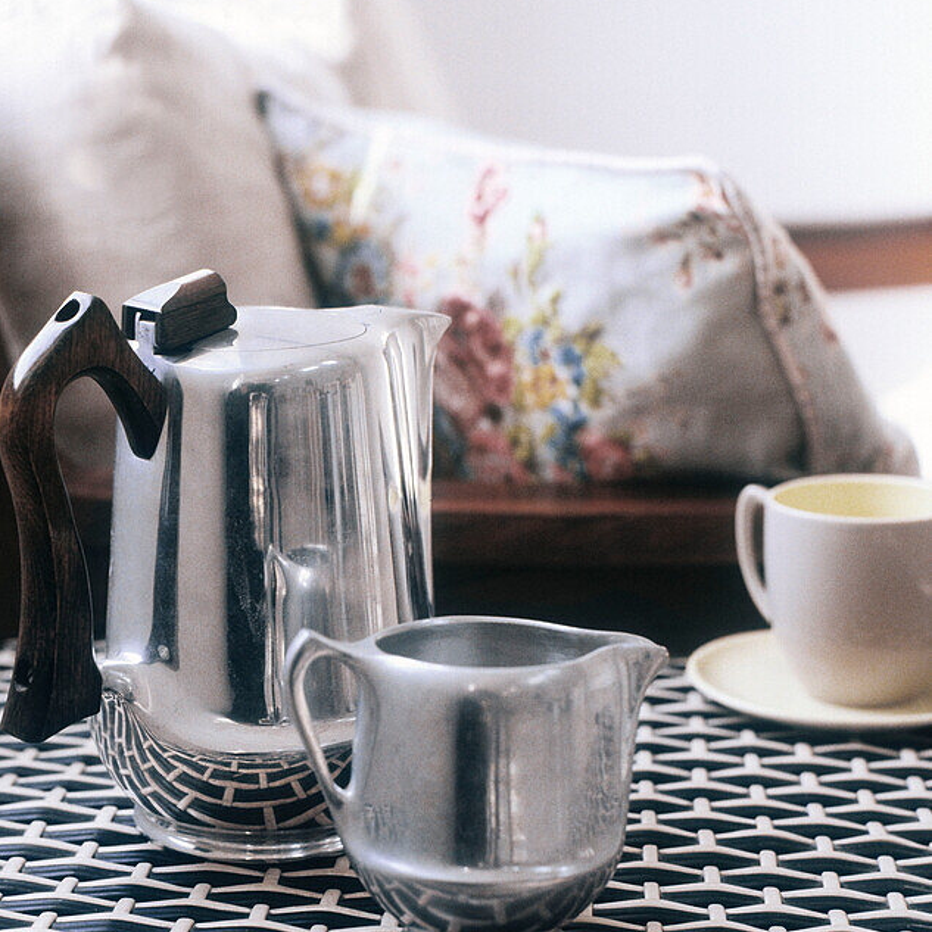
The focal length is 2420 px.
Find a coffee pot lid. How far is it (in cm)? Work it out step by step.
Pixel: (224, 326)
Opposite edges: (121, 315), (361, 334)
Size in pixels = √((361 - 121)² + (334 - 315)²) = 241 px
Actual size ≈ 8.7 cm
Depth = focal length · actual size / size in pixels = 2420 · 8.7 / 241 = 87.4 cm
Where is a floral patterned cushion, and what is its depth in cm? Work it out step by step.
Pixel: (582, 304)
Opposite edges: (267, 124), (913, 460)
Size in pixels = √((913 - 267)² + (460 - 124)²) = 728 px
Actual size ≈ 36.5 cm
Depth = focal length · actual size / size in pixels = 2420 · 36.5 / 728 = 121.3 cm
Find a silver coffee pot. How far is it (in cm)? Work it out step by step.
Pixel: (221, 544)
Opposite edges: (178, 845), (255, 311)
Size in pixels = √((255 - 178)² + (845 - 311)²) = 540 px
Actual size ≈ 19.3 cm
Depth = focal length · actual size / size in pixels = 2420 · 19.3 / 540 = 86.5 cm
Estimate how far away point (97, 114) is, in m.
1.25
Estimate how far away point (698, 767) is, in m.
0.97
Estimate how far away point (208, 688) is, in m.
0.86
